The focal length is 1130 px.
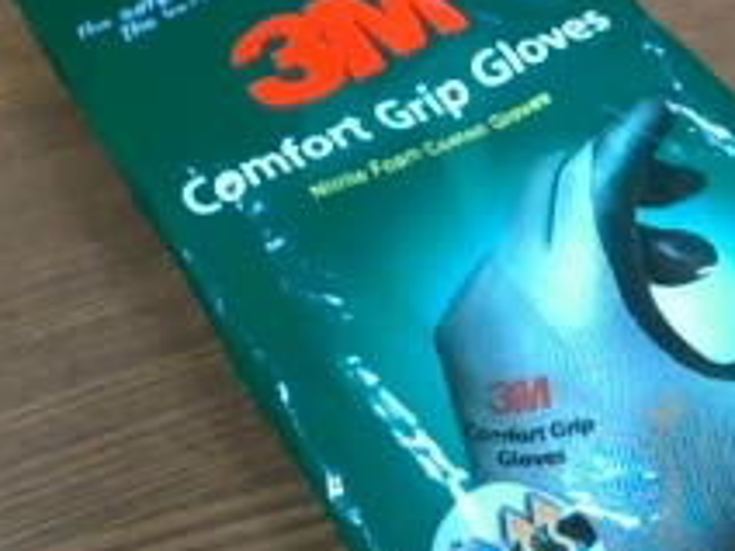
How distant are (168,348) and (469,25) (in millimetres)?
109

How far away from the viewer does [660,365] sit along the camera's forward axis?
225 millimetres

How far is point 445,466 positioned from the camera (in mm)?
215

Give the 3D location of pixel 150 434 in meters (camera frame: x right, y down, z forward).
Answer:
(-0.045, 0.033, 0.235)

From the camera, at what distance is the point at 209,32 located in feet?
0.92

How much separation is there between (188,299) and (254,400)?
0.03 metres

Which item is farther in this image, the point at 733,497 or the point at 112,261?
the point at 112,261

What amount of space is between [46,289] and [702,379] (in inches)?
5.61

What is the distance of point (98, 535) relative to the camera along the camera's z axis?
22.3 cm

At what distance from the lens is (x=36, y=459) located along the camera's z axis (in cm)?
23.2

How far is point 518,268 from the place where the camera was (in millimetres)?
239

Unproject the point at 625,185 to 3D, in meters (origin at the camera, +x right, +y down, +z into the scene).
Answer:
(0.057, -0.020, 0.251)

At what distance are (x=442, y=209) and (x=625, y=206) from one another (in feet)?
0.13

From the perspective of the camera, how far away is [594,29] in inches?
10.90

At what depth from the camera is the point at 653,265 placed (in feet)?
0.78

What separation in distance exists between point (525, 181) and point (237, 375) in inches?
3.05

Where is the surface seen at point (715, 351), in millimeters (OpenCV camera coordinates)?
(68, 15, 226)

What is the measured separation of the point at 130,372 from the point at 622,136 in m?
0.12

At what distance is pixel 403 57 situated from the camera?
27.3cm
